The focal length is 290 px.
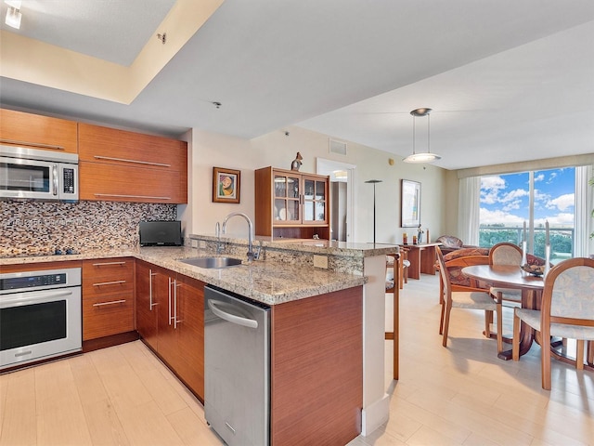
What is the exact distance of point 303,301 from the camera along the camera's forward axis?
4.40 feet

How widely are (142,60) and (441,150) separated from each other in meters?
5.24

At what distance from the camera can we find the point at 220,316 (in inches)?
57.9

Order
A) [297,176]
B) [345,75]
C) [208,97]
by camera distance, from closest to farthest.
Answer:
[345,75] < [208,97] < [297,176]

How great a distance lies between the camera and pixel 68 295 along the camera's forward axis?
97.5 inches

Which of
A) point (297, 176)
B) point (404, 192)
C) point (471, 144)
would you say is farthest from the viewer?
point (404, 192)

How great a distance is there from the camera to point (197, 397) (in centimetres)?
188

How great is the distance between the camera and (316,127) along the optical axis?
428 cm

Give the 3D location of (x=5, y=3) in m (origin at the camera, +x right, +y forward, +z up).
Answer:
(-1.84, 1.82, 1.38)

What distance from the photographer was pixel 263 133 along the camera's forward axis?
348 cm

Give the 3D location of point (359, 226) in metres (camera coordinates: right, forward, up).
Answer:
(1.12, 5.19, -0.06)

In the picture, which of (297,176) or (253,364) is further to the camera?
(297,176)

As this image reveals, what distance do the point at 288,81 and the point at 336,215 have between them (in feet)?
10.9

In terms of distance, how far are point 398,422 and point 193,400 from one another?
1314 millimetres

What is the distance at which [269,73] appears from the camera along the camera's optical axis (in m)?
2.06

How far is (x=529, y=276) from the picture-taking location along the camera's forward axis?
2.59m

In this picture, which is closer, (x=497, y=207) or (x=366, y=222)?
(x=366, y=222)

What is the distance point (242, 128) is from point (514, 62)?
2.63 meters

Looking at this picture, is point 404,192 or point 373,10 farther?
point 404,192

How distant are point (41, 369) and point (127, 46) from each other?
105 inches

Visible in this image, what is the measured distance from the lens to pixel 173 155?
3.29 metres

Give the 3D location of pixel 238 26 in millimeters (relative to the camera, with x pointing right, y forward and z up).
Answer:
(-314, 1542, 1046)

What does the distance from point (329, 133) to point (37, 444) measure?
4385 mm
